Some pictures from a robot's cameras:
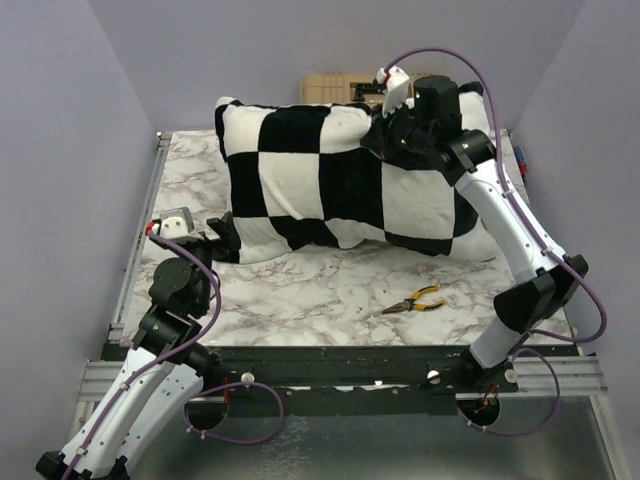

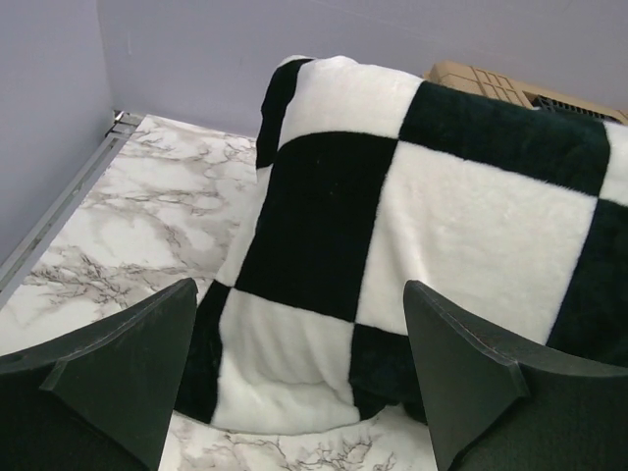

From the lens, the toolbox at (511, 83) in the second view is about 0.57 m away.
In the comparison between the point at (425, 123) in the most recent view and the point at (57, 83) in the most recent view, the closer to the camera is the point at (425, 123) in the most recent view.
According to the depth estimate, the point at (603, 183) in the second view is 0.27 m from the camera.
